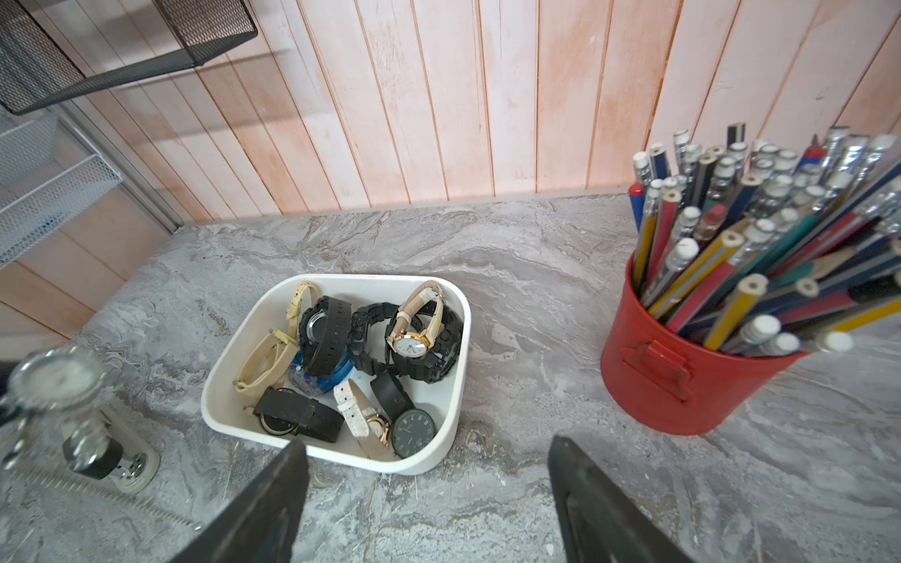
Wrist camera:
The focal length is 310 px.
Exercise: find the lateral displacement from the fingertips to the black watch at pixel (326, 341). (in mm) Digits only. Positive means right. -98
In gripper-forward terms, how far away is the thin cream-strapped watch at pixel (411, 345) from the tips? (in mm) Digits only. 159
Exercise: find the lateral displacement from the fingertips to the red cup at pixel (680, 385). (in mm) Digits only. Positive means right. +152
